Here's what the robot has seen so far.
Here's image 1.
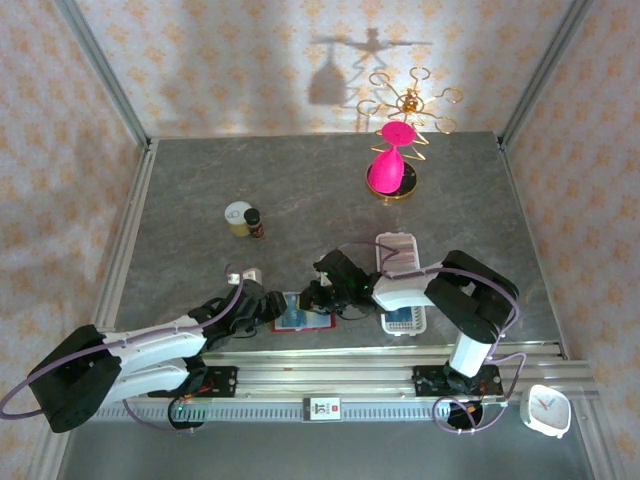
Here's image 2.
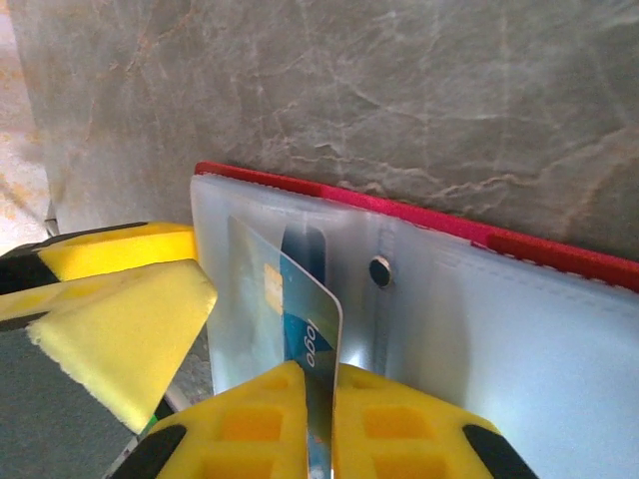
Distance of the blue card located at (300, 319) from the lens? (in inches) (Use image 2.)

Looks like 3.3 inches.

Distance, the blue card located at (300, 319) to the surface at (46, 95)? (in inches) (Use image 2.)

Estimated: 14.2 inches.

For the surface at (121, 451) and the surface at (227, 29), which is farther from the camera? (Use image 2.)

I think the surface at (227, 29).

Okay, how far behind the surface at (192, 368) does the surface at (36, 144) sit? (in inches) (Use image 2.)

The surface at (36, 144) is farther by 10.8 inches.

